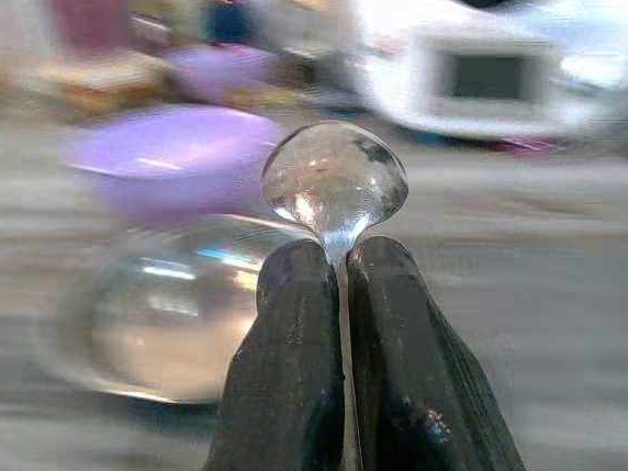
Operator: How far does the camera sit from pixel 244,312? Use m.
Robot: 0.242 m.
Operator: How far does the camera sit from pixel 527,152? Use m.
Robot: 0.452 m.
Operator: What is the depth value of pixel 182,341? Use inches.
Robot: 8.9 in.
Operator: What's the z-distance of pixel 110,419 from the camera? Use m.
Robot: 0.190 m.
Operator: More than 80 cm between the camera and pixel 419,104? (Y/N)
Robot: N.
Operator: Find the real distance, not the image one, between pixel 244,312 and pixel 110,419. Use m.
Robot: 0.082 m.
